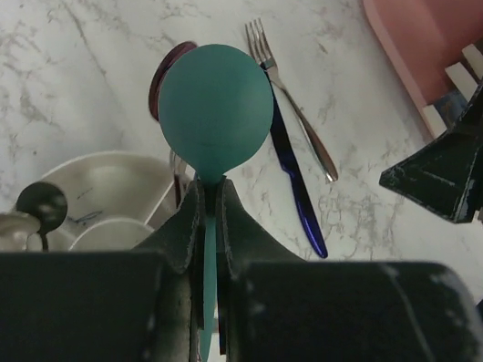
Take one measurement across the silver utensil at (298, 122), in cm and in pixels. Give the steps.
Physical size ≈ 19.5 cm
Edges: (248, 23), (329, 181)
Size in the image = √((329 − 248)² + (181 − 23)²) = 178 px
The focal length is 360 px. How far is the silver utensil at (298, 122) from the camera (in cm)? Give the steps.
Distance from the camera = focal length × physical size ÷ size in the image = 360 × 19.5 ÷ 178 = 39.4 cm
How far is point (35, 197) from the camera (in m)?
0.23
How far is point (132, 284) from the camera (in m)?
0.03
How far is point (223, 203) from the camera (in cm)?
11.5
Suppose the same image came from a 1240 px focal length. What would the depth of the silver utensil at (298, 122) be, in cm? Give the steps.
Distance from the camera = focal length × physical size ÷ size in the image = 1240 × 19.5 ÷ 178 = 135.8 cm
